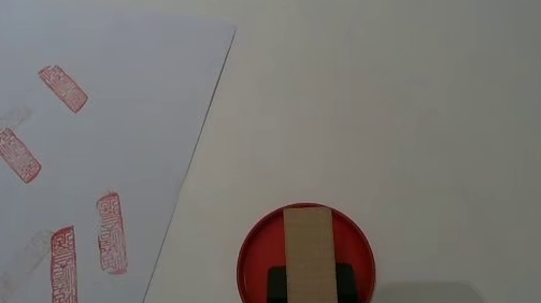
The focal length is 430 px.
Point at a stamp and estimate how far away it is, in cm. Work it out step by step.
Location: (310, 271)
Opposite edges: (286, 272), (335, 270)
Size in the image = √((335 - 286)² + (272 - 270)²) = 49 px
Physical size ≈ 1.8 cm
Depth = focal length × physical size / size in the image = 430 × 1.8 / 49 = 15.8 cm
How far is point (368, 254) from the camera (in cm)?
20.3
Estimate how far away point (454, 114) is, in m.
0.236
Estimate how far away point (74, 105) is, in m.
0.245
